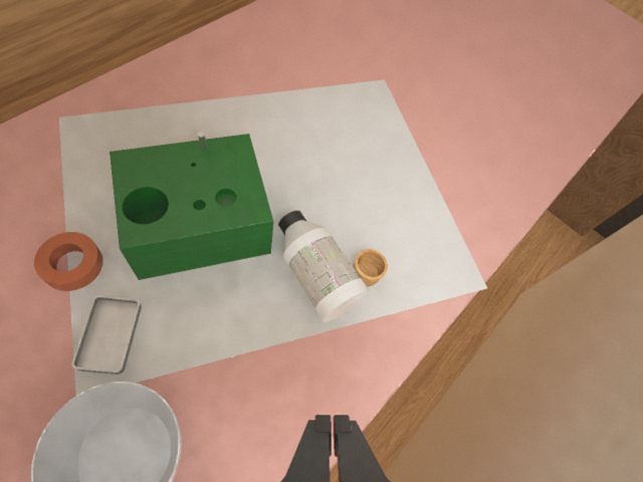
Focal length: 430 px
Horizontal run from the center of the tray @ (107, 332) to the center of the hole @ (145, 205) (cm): 11.3
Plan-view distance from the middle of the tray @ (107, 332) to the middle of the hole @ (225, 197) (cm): 16.3
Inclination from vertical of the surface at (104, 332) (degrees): 90
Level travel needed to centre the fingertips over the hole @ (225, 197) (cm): 24.0
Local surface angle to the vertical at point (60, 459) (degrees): 21
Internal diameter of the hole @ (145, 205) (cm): 4.3
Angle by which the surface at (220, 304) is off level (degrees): 0
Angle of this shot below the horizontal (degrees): 61
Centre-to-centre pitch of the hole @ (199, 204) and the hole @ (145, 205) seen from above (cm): 5.1
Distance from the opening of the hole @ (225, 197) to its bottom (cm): 0.9
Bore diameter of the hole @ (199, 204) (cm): 1.2
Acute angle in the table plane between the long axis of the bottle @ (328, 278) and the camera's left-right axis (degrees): 58
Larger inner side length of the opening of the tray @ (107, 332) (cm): 7.0
